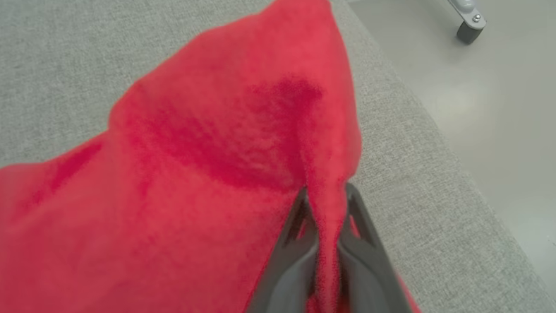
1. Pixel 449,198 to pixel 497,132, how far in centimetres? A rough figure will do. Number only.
56
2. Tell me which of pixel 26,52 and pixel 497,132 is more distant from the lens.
pixel 497,132
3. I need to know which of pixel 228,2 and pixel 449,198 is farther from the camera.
pixel 228,2
